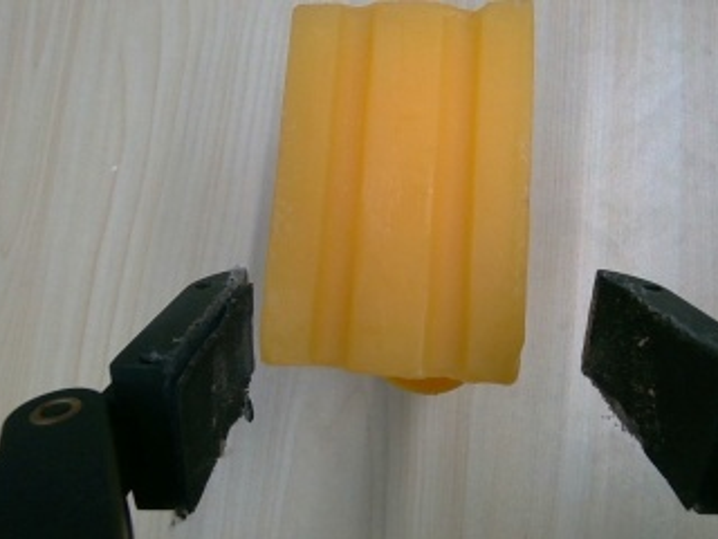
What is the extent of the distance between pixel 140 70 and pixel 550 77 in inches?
8.01

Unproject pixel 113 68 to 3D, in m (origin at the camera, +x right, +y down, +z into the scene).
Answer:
(-0.127, -0.104, 0.256)

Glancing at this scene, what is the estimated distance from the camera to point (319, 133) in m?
0.138

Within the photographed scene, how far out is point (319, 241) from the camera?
133 mm

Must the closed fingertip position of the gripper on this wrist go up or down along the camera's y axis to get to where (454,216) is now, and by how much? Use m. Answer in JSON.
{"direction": "up", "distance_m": 0.022}

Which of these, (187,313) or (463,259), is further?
(463,259)

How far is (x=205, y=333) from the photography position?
7.7 centimetres

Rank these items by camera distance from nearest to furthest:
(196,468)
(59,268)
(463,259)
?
1. (196,468)
2. (463,259)
3. (59,268)

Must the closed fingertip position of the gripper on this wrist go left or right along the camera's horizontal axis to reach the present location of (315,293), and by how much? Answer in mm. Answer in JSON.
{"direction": "left", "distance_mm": 25}

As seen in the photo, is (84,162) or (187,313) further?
(84,162)

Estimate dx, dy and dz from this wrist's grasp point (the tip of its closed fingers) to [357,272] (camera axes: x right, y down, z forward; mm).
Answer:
(-14, -7, 17)

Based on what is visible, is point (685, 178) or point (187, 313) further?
point (685, 178)

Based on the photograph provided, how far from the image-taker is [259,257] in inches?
8.98

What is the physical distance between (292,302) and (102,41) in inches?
8.51

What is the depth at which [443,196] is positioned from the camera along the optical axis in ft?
0.426

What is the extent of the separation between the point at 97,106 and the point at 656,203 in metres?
0.272

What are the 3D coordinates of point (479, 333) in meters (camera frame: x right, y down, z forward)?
(0.031, 0.016, 0.123)

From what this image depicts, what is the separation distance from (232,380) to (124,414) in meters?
0.021

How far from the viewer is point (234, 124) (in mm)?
241

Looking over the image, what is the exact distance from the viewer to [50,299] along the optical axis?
242 millimetres

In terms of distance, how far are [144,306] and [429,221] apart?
6.38 inches

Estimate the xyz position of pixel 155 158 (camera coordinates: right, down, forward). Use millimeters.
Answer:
(-100, -55, 245)

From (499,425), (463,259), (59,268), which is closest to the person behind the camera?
(463,259)

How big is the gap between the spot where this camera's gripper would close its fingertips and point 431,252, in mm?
20

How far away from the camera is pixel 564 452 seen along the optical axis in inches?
7.70

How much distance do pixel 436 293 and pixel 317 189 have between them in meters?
0.043

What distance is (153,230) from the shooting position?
9.41 inches
